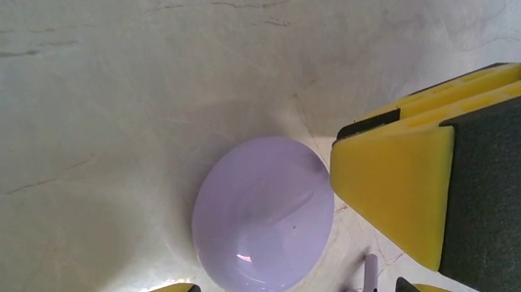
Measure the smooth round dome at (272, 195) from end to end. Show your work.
Physical size ≈ 4.9 cm
Edge pixels: (226, 289), (299, 143)
Size in pixels = √((299 − 226)² + (289 − 143)²) = 163 px
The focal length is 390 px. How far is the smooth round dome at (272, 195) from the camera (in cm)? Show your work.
Depth = focal length × physical size / size in pixels = 390 × 4.9 / 163 = 11.7 cm
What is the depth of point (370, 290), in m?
0.17
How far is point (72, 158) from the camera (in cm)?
8.7
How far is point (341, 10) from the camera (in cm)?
14.4
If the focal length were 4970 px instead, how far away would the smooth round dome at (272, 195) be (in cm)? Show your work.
Depth = focal length × physical size / size in pixels = 4970 × 4.9 / 163 = 149.4 cm
